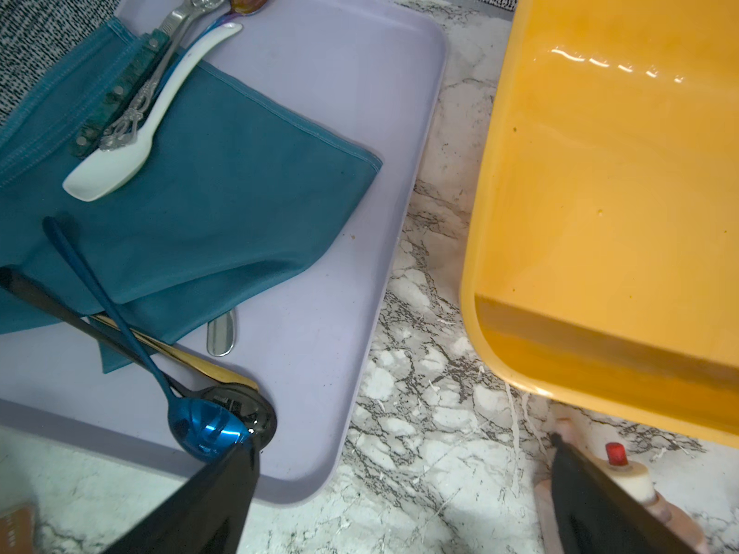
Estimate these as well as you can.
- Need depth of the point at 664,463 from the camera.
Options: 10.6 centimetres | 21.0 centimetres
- 21.0 centimetres
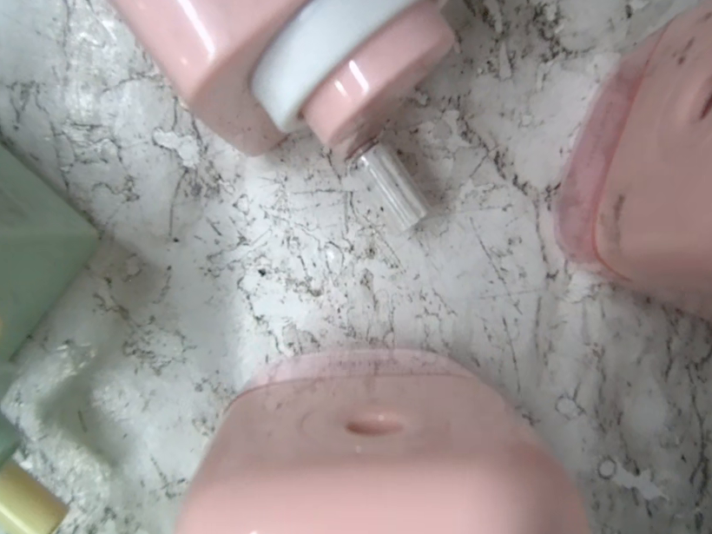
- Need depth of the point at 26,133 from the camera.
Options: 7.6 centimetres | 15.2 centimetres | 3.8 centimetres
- 15.2 centimetres
